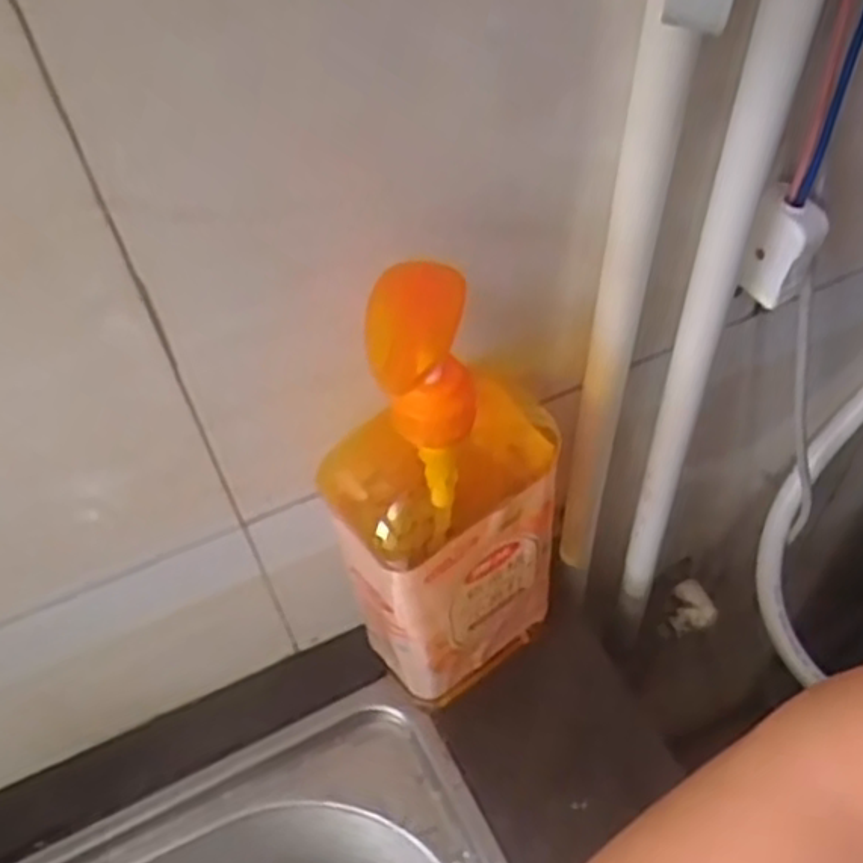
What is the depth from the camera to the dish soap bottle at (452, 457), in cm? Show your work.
Opposite edges: (450, 265), (421, 702)
Real size across the line of sight ≈ 19.8 cm
Size in the image = √((450 − 421)² + (702 − 265)²) = 438 px
Focal length ≈ 980 px
Distance = focal length × real size / size in the image = 980 × 19.8 / 438 = 44.3 cm
